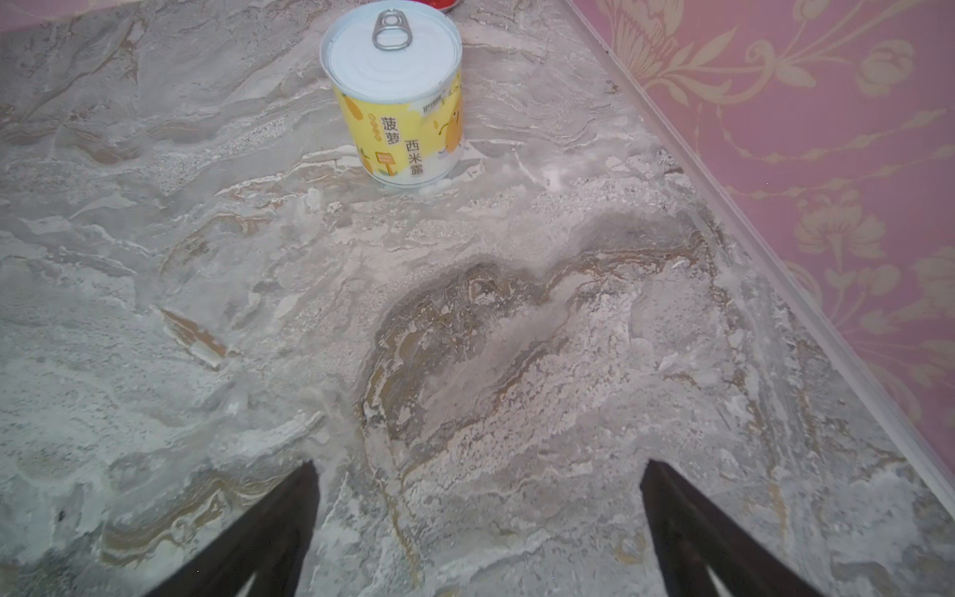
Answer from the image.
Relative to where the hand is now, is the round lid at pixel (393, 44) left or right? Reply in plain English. The side of the gripper that the round lid at pixel (393, 44) is on is the left.
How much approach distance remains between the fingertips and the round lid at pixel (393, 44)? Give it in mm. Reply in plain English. In the gripper's forward direction, the gap from the tips to the round lid at pixel (393, 44) measures 155 mm.
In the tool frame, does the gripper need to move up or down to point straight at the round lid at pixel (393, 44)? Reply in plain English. In the gripper frame, pointing straight at the round lid at pixel (393, 44) requires the gripper to move up.
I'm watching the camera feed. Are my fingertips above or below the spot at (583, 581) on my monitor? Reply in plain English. The fingertips appear above the spot at (583, 581) in the image.
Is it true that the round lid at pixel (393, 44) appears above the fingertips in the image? Yes.
